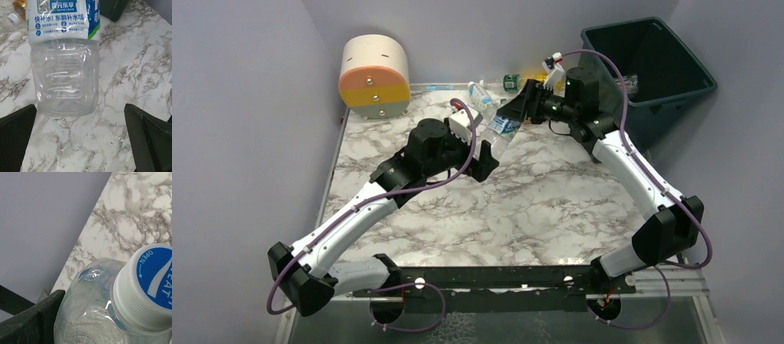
The distance from the camera to the blue-topped white cap seen at [157, 286] is 81 millimeters.
The distance between the lens and the surface at [139, 204] is 599 millimeters.
Judging by eye, the surface at [50, 214] is 762 millimeters from the camera.
Measured from the camera, the surface at [41, 299] is 872 millimeters away.
In this image, the depth of the surface at [72, 237] is roughly 829 millimeters.
The camera sees the surface at [75, 249] at a depth of 787 millimeters.
